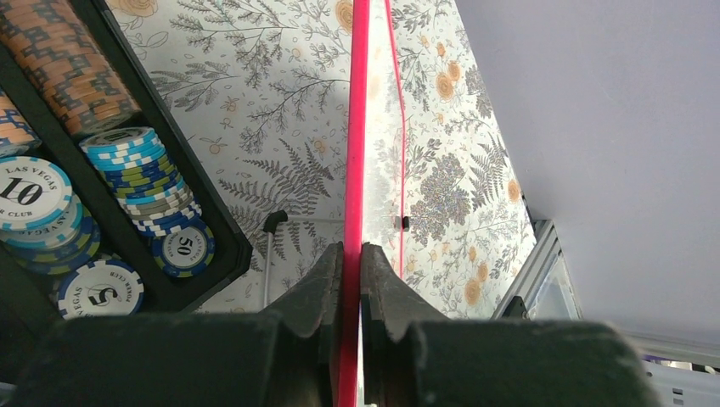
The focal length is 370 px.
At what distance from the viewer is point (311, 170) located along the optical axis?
1.198 feet

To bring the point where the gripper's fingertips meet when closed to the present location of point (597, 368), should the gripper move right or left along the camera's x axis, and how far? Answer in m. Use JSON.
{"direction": "right", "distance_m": 0.022}

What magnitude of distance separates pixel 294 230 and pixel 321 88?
151mm

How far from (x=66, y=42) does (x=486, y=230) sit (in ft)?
1.770

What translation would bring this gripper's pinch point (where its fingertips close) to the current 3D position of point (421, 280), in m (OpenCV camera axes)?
(0.078, 0.074, 0.314)

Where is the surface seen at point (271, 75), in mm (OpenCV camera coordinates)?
(-86, -125, 343)

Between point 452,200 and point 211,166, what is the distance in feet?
1.108

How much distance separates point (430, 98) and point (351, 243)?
0.429 m

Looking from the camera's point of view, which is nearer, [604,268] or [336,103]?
[336,103]

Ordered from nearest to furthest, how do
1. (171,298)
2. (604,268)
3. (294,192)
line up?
1. (171,298)
2. (294,192)
3. (604,268)

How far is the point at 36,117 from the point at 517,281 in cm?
64.9

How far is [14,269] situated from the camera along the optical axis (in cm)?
18.1

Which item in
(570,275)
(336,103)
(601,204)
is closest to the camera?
(336,103)

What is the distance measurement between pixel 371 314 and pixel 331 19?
396 mm

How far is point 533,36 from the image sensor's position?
0.591 meters

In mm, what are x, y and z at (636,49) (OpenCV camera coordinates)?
(398, -229, 523)

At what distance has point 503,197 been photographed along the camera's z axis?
2.043 feet

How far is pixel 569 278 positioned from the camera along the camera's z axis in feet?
2.566

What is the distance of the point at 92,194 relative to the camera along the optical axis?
0.203m

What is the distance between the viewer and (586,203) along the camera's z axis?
68.5 centimetres

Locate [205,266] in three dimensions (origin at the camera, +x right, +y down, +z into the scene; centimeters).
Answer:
(-10.6, 4.0, 24.5)

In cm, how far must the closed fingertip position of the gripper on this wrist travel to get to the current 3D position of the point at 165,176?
13.9

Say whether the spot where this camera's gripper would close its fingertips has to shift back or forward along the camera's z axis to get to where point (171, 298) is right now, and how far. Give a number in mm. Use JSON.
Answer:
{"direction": "forward", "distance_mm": 77}

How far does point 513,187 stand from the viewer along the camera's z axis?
2.125 ft

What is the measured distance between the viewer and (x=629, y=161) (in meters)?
0.604

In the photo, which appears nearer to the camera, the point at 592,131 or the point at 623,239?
the point at 592,131

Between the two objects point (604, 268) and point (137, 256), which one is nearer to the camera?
point (137, 256)
